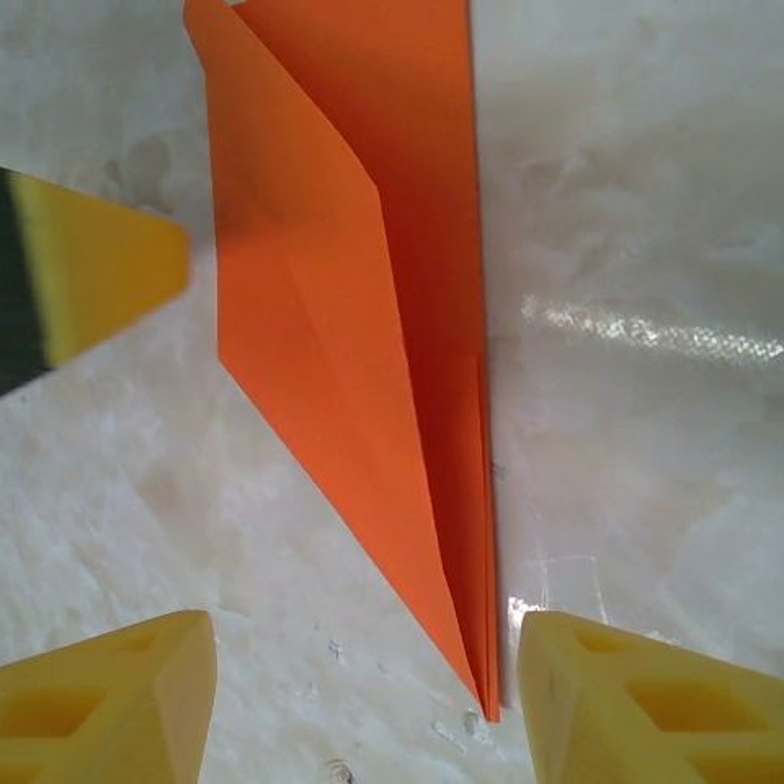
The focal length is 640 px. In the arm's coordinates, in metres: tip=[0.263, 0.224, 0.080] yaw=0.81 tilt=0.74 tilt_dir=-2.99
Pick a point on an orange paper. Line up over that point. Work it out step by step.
Orange paper: at (340, 98)
Where the gripper would land: (543, 542)
Gap right in the picture ≈ -0.054 m
Gap up in the picture ≈ 0.115 m
Picture right, in the arm's axes = (cos(yaw), sin(yaw)) = (cos(0.81), sin(0.81)) = (0.689, 0.724)
Picture up, in the arm's axes = (-sin(yaw), cos(yaw)) = (-0.724, 0.689)
Move = gap right × picture right + gap up × picture up = -0.054 × (0.689, 0.724) + 0.115 × (-0.724, 0.689) = (-0.120, 0.040) m
Target = tip + move = (0.263, 0.224) + (-0.120, 0.040) = (0.143, 0.264) m
Distance to move = √((-0.120)² + 0.040²) = 0.126 m
Lined up before the move (within 0.02 m)? 0.126 ≥ 0.02, so no
